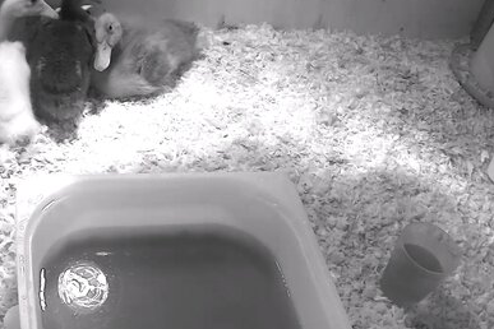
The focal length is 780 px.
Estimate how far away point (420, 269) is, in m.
1.545
